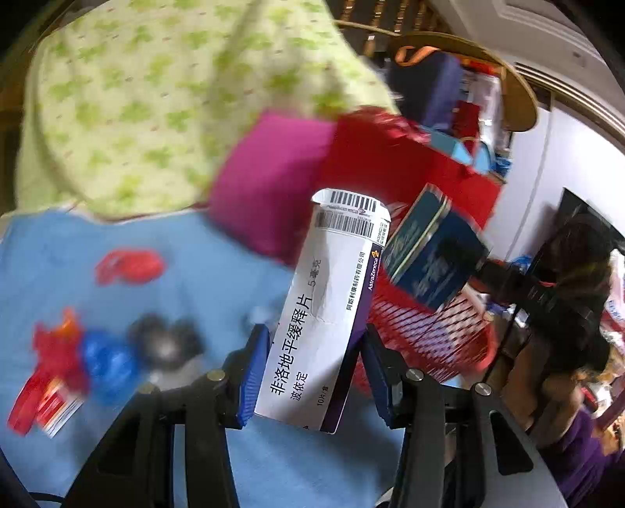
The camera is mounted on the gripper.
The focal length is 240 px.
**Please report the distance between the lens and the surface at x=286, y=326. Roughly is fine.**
11 cm

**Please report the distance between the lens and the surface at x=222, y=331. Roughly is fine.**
33 cm

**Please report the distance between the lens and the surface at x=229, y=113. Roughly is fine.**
69 cm

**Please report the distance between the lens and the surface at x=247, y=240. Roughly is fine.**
53 cm

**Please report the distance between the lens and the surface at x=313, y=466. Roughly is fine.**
19 cm

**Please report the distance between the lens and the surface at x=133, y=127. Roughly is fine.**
59 cm

